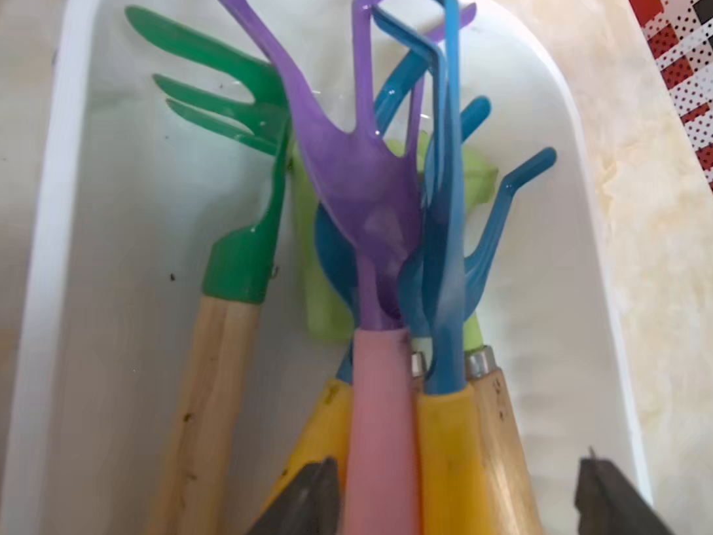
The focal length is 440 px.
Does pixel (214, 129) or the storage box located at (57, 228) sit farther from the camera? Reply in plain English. Depth comparison of pixel (214, 129) and the storage box located at (57, 228): the farther is pixel (214, 129).
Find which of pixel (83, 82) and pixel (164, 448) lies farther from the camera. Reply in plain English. Of pixel (83, 82) and pixel (164, 448), the one sitting further away is pixel (164, 448).
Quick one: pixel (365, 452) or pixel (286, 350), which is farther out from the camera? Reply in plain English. Checking pixel (286, 350) against pixel (365, 452), the farther from the camera turns out to be pixel (286, 350).
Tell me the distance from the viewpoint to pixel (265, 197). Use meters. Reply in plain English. Pixel (265, 197) sits 0.182 m from the camera.
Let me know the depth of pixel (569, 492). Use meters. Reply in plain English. The image puts pixel (569, 492) at a depth of 0.170 m.
